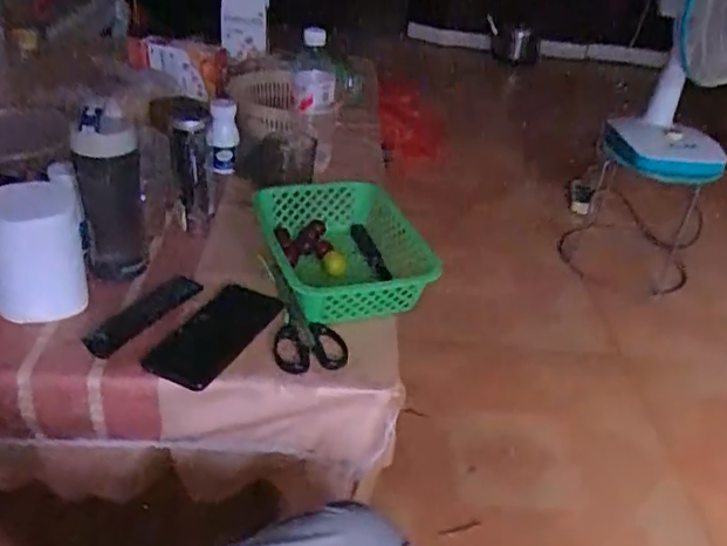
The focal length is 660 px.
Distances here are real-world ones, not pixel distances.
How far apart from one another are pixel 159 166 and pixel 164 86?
0.398 m

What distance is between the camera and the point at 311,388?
2.180 feet

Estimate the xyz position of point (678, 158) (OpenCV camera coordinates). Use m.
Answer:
(0.692, -0.251, 1.438)

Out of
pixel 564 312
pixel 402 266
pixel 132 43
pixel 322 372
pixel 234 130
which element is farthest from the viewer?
pixel 564 312

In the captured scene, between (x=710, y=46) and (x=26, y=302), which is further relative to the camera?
(x=710, y=46)

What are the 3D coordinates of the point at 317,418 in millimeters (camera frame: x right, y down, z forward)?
(-47, 150, 681)

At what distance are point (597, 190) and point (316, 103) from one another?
0.959 m

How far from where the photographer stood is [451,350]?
5.255ft

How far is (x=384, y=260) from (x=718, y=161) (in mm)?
929

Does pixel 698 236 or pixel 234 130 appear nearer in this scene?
pixel 234 130

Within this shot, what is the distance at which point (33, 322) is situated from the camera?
27.85 inches

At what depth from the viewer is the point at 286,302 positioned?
2.463ft

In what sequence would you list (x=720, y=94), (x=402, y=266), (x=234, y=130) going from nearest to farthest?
(x=402, y=266)
(x=234, y=130)
(x=720, y=94)

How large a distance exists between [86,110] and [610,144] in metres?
1.285

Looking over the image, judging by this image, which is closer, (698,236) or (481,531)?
(481,531)

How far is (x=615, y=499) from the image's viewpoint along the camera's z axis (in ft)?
3.523

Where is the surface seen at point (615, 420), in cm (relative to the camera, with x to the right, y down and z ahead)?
(45.7, 26.7, 119.6)

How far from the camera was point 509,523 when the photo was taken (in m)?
1.042

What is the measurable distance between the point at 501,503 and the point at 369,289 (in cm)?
55.9

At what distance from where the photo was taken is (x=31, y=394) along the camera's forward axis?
649 mm

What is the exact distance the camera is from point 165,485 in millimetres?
737

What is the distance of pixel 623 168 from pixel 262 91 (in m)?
0.887

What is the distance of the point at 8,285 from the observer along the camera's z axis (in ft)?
2.242
